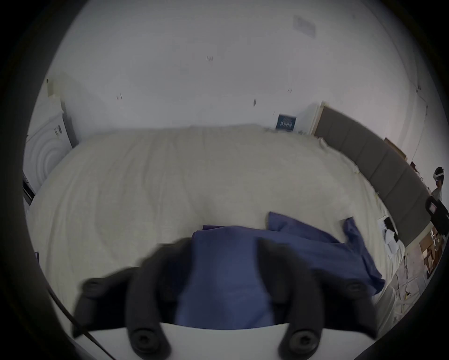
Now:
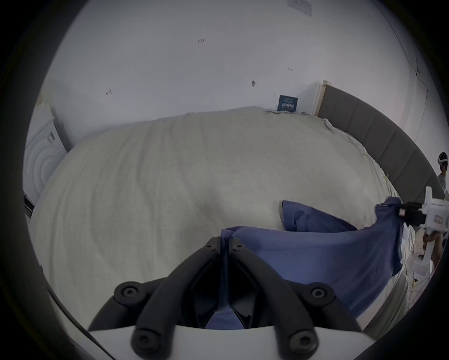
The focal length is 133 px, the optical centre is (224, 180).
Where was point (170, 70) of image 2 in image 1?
[178, 83]
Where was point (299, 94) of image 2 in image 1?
[297, 114]
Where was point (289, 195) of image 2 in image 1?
[276, 207]
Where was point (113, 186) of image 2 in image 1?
[119, 187]
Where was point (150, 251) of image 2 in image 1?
[149, 246]
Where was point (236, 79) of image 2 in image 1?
[239, 97]
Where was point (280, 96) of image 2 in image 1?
[280, 115]
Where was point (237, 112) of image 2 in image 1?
[237, 128]
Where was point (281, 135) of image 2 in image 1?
[275, 153]
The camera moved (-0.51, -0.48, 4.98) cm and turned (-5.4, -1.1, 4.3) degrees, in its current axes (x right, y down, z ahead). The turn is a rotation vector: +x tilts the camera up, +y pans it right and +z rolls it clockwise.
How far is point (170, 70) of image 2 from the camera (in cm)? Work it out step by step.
Same point in image 1: (178, 83)
Lens distortion: too large to triangulate
Estimated depth ≈ 56.9 cm
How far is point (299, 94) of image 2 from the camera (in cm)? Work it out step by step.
Same point in image 1: (297, 114)
Lens distortion: too large to triangulate
Estimated depth ≈ 79.8 cm
